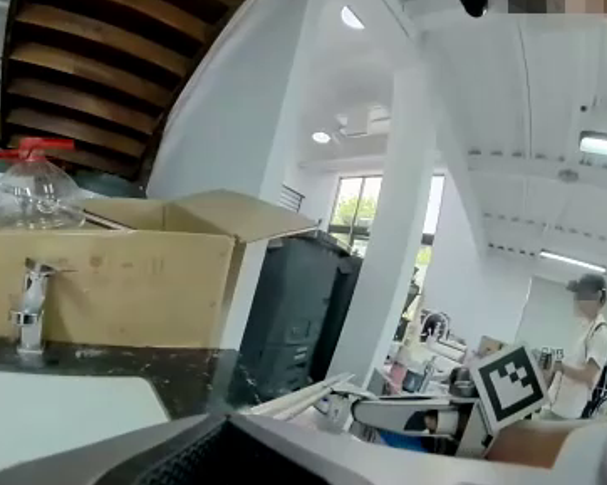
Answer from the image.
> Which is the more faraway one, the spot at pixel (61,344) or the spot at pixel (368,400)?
spot at pixel (61,344)
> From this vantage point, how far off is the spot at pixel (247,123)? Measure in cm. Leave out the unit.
108.9
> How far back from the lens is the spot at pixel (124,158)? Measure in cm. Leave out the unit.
180.8
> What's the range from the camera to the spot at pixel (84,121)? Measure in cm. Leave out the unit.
140.8
